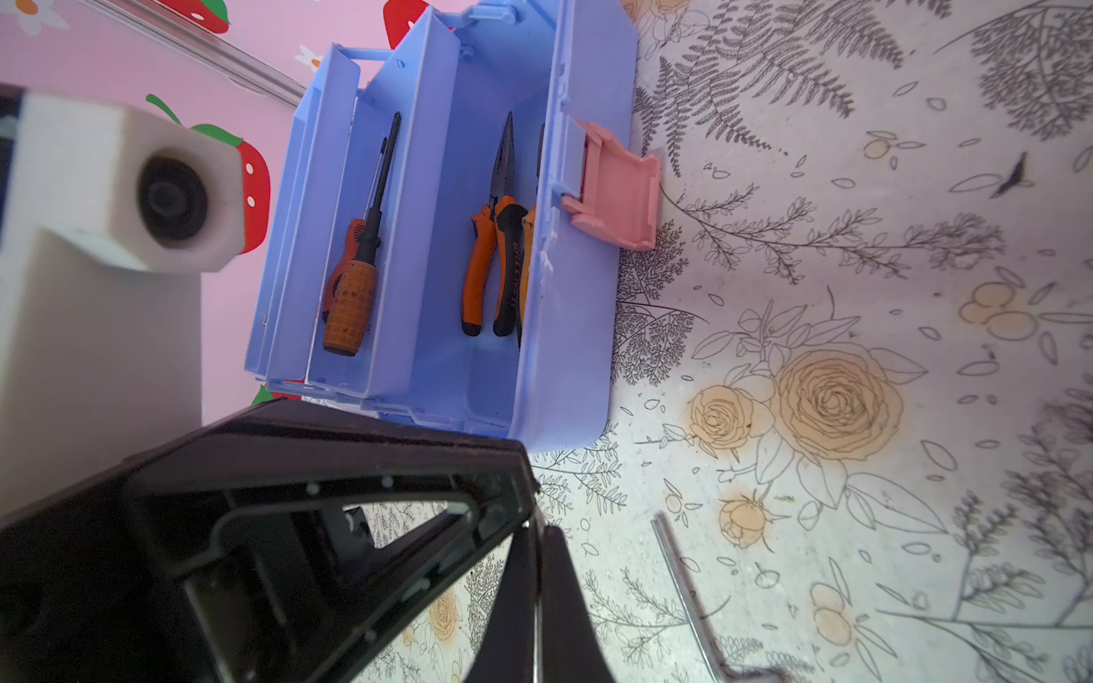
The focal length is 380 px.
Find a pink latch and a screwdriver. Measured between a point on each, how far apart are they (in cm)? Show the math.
Pink latch: at (616, 209), depth ≈ 19.9 cm
Screwdriver: at (350, 309), depth ≈ 27.0 cm
Difference in the image plane ≈ 17.8 cm
Depth difference = 27.0 - 19.9 = 7.1 cm
Total distance = √(difference in the image plane² + depth difference²) = √(17.8² + 7.1²) = 19.2 cm
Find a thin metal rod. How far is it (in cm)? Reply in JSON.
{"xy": [662, 530], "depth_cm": 17.7}
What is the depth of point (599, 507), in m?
0.21
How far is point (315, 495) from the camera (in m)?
0.08
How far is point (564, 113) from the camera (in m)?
0.17
